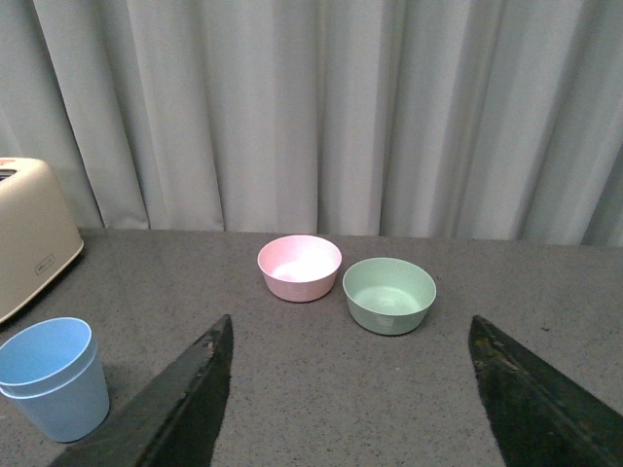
**Question:** Q: distance between the point at <588, 375> and the point at <589, 445>?
A. 47 cm B. 91 cm
**Answer:** A. 47 cm

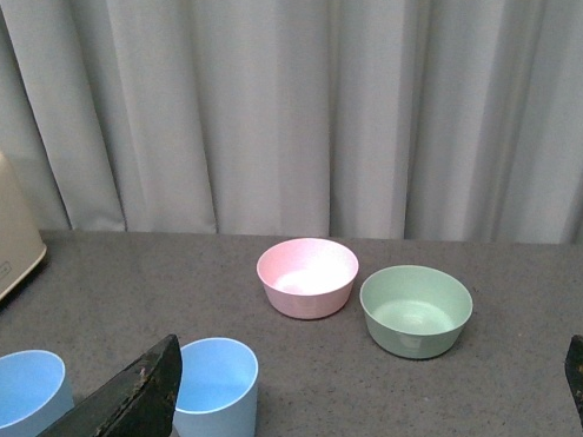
**Question:** Q: distance between the point at <495, 300> and the point at <256, 5>?
A. 131 cm B. 77 cm C. 45 cm D. 222 cm
**Answer:** C. 45 cm

